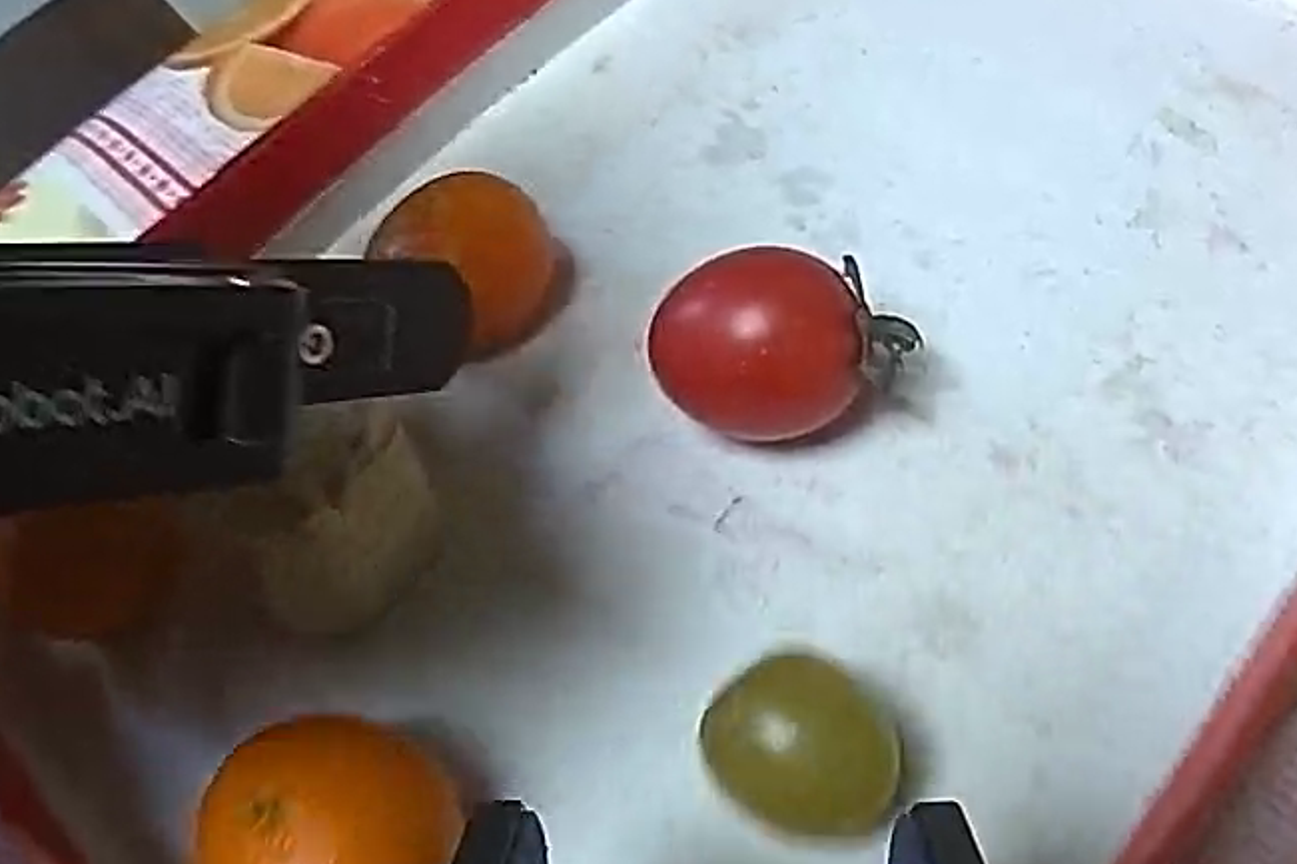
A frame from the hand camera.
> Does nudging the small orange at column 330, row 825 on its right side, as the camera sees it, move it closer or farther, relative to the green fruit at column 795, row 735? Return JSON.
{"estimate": "farther"}
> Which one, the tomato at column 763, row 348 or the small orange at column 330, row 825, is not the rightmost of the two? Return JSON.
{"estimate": "the small orange"}
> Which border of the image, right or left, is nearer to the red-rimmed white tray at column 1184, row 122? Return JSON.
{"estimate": "right"}
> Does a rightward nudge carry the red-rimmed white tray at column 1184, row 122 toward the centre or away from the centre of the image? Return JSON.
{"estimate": "away from the centre"}
